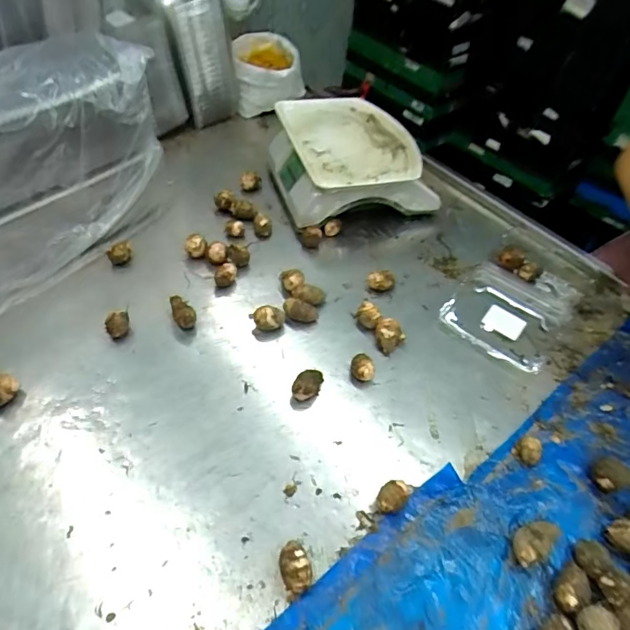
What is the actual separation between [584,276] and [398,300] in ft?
1.14

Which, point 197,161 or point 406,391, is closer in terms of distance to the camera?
point 406,391

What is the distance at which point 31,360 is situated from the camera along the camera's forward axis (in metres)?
0.69

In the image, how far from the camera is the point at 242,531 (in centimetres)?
56.5

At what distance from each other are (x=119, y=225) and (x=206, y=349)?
0.949 feet

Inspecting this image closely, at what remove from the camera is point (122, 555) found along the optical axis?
1.763ft

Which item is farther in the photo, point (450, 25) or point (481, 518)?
point (450, 25)

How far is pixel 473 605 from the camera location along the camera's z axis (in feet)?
1.75

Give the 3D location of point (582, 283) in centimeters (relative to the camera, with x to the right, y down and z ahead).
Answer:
(47.6, -5.5, 87.2)

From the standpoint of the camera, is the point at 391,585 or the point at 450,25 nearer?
the point at 391,585

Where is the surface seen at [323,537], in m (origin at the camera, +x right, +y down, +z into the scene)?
(0.009, 0.258, 0.570)

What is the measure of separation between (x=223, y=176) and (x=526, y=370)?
0.75 meters

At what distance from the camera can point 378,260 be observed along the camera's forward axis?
2.889ft

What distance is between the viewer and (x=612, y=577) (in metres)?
0.53

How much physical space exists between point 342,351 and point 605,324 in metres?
0.45

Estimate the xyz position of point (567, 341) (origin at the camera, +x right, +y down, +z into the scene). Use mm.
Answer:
(403, 43, 783)

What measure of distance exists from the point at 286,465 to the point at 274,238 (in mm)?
417

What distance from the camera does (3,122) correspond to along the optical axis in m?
0.61

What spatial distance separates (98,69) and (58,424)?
0.49 meters

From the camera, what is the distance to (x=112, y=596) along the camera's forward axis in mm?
511

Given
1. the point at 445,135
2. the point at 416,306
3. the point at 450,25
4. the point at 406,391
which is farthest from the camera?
the point at 445,135

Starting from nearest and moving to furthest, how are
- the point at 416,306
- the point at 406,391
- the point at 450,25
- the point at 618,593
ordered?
the point at 618,593, the point at 406,391, the point at 416,306, the point at 450,25

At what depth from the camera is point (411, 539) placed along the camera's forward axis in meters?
0.57
